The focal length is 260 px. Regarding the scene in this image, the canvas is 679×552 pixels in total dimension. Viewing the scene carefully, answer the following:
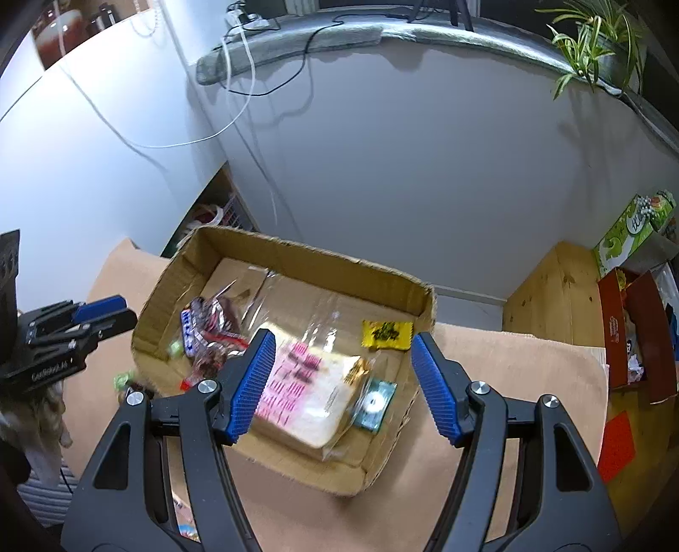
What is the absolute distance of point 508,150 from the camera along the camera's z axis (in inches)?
15.91

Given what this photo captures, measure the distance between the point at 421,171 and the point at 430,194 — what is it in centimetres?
7.1

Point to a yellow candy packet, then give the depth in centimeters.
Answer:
[387,335], 22.1 centimeters

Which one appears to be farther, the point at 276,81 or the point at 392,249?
the point at 392,249

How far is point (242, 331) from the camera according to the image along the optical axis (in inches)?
9.82

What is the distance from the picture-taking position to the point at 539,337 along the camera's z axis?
0.543m

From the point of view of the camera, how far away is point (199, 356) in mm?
193

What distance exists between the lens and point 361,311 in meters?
0.246

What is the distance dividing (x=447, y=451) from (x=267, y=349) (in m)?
0.190

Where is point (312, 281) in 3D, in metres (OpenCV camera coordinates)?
(-0.029, 0.013, 0.260)

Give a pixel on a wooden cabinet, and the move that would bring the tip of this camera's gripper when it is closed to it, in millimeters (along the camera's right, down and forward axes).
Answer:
(556, 297), offset (551, 39, 371)

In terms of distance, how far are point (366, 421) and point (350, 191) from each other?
569mm

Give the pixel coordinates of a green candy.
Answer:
(123,377)

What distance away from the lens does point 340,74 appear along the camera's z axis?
38.8 centimetres

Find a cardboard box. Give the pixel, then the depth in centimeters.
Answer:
(296, 259), 23.9 centimeters

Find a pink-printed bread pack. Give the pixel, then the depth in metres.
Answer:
[306, 387], 0.183 metres

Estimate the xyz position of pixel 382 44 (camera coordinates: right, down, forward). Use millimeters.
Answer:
(68, -375, 315)

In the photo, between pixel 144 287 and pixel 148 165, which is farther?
pixel 148 165

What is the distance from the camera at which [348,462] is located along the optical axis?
6.94 inches

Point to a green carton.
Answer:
(632, 229)

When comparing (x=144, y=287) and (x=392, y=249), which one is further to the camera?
(x=392, y=249)

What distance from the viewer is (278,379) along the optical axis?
189mm

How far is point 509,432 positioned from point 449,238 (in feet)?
2.266
